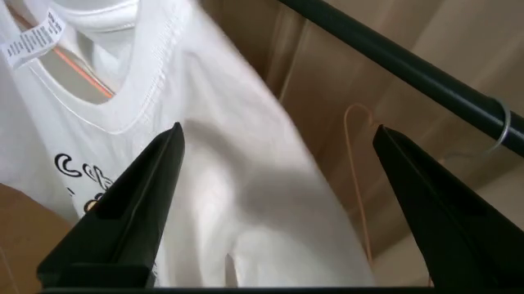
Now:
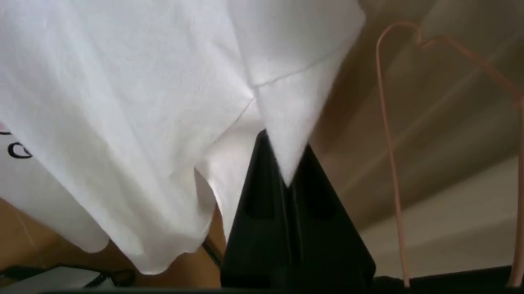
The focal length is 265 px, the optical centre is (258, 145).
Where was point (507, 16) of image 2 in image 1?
[430, 108]
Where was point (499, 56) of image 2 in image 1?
[430, 133]
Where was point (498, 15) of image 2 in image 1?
[424, 107]
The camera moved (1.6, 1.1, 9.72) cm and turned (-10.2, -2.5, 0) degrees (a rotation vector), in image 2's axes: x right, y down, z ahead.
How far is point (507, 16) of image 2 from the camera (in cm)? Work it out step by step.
Match in image 1: (430, 108)
Lens distortion: too large to triangulate
Estimated depth ≈ 28.0 cm
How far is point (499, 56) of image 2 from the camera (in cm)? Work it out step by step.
Match in image 1: (430, 133)
Lens distortion: too large to triangulate
Estimated depth ≈ 30.1 cm
